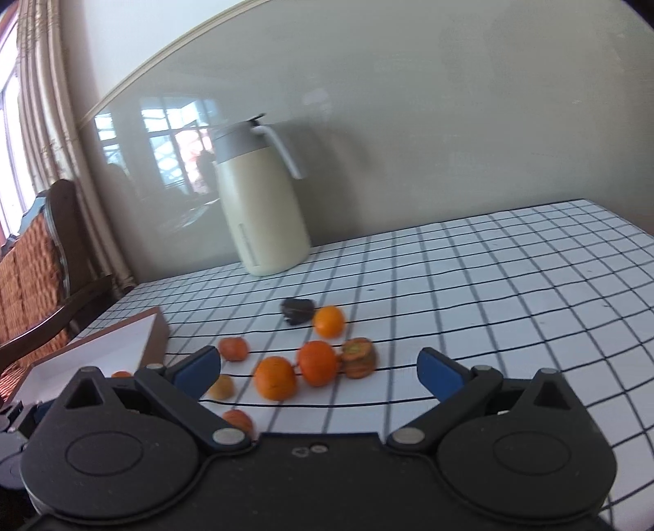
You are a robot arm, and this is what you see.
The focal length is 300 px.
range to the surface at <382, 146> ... 528 millimetres
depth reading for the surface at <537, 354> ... 199 millimetres
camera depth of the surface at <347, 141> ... 540 millimetres
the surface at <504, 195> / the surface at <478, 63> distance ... 266 millimetres
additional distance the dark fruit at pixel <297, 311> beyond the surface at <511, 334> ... 116 millimetres
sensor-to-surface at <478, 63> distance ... 405 millimetres
